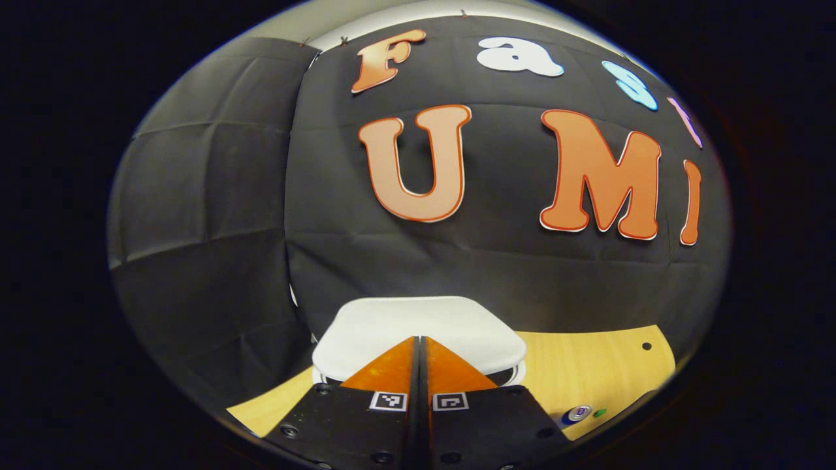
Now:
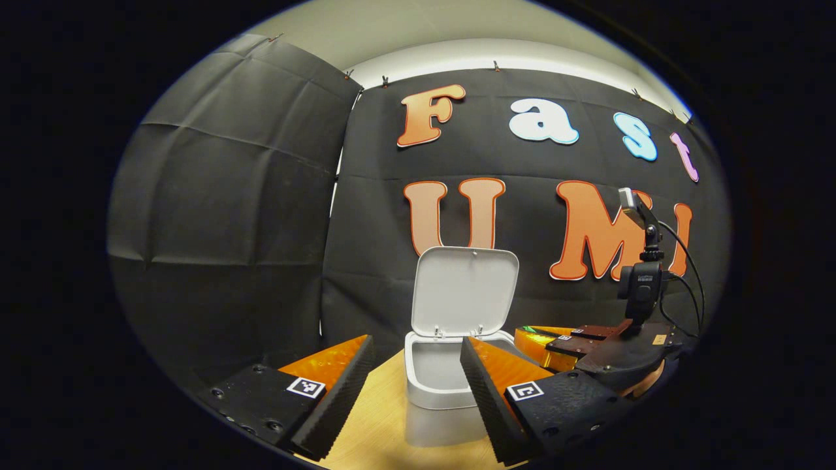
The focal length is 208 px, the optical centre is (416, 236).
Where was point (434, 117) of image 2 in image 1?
[390, 60]
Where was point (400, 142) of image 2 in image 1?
[354, 88]
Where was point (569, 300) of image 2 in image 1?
[565, 257]
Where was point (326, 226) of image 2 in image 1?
[283, 186]
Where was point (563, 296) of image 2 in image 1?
[558, 252]
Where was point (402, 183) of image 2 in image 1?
[357, 127]
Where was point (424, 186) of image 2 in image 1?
[379, 125]
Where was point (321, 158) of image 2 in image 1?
[271, 120]
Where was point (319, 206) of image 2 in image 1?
[273, 167]
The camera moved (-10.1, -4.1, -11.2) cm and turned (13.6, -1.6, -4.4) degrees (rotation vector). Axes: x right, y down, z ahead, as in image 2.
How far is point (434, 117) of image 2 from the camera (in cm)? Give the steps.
Match in image 1: (390, 60)
Lens distortion: too large to triangulate
Depth by eye: about 74.3 cm
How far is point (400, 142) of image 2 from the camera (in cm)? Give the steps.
Match in image 1: (354, 88)
Lens distortion: too large to triangulate
Depth by eye: about 80.1 cm
